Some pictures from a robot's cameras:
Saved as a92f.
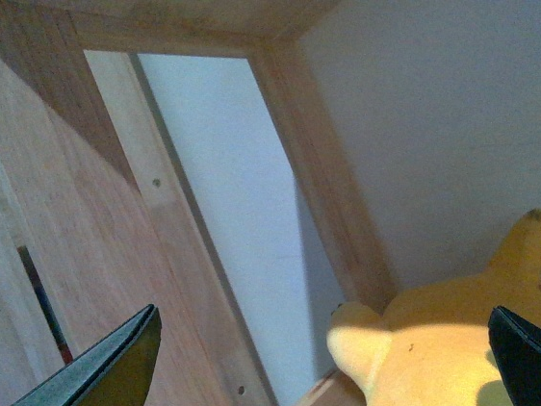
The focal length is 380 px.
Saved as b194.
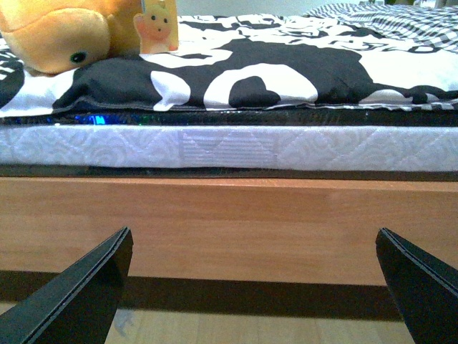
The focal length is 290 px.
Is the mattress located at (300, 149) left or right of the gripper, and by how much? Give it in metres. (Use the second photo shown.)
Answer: right by 0.068 m
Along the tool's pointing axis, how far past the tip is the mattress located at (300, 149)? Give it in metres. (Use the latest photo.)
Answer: around 0.207 m
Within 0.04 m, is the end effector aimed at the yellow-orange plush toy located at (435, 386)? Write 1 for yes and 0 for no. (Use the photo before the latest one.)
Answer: 0
